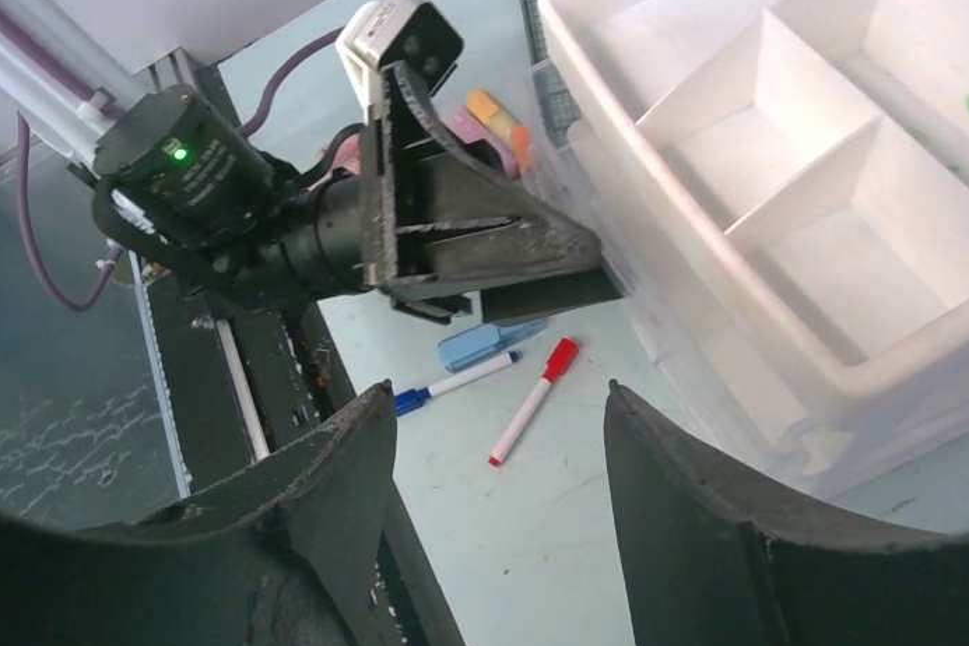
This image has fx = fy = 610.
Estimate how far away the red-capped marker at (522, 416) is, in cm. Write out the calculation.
Actual size ≈ 10.5 cm
Edge pixels: (491, 464), (572, 342)
Size in the image = √((572 − 491)² + (464 − 342)²) = 146 px
Depth = focal length × actual size ÷ size in the image = 610 × 10.5 ÷ 146 = 43.9 cm
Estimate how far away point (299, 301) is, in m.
0.320
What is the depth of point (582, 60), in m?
0.258
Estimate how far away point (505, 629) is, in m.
0.377
